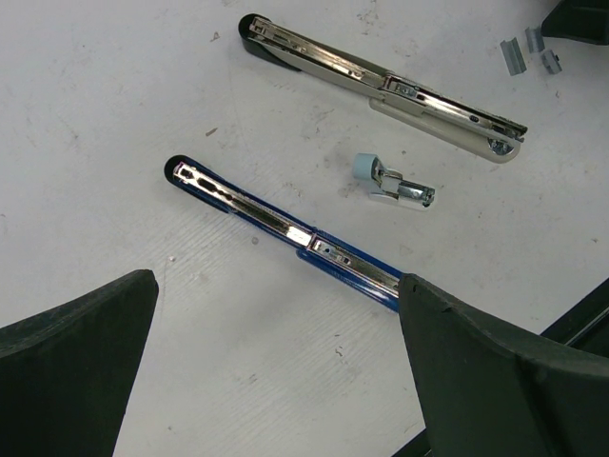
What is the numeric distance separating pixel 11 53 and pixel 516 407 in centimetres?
47.1

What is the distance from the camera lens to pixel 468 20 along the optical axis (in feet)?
1.37

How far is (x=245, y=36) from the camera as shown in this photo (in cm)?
37.1

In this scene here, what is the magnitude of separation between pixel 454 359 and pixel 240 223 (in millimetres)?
302

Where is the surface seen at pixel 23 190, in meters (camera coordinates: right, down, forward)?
(-0.257, -0.034, 0.365)

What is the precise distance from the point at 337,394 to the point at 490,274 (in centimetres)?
18.8

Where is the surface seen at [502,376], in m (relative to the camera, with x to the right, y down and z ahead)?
(0.037, 0.028, 0.077)

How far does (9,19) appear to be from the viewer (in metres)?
0.37

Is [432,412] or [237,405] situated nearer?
[432,412]

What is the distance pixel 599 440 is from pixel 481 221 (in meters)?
0.38

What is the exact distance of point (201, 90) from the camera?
38.7cm

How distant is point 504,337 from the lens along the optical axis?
0.288 feet

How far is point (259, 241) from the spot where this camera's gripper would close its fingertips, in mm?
238

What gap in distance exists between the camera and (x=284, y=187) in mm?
390

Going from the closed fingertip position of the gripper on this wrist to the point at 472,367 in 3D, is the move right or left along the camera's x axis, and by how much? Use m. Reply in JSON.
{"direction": "right", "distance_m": 0.047}

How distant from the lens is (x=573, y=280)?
0.41 meters

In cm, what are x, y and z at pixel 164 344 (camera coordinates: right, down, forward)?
(-12.8, 10.6, 37.0)

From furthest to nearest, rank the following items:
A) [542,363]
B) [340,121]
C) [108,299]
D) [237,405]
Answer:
1. [340,121]
2. [237,405]
3. [108,299]
4. [542,363]

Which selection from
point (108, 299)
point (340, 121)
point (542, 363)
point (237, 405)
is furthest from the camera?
point (340, 121)

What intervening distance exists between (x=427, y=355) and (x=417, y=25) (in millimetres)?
387

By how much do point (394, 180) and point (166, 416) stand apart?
29.9cm

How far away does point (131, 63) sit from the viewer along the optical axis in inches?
15.03

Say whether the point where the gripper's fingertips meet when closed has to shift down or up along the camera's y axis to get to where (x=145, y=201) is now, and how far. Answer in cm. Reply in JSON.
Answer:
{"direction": "up", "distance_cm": 4.4}

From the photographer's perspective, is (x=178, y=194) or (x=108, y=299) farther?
(x=178, y=194)

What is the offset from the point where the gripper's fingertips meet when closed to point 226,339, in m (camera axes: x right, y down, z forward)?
(-0.061, 0.083, 0.227)

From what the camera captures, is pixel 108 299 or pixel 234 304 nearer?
pixel 108 299

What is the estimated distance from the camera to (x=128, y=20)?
38.4cm
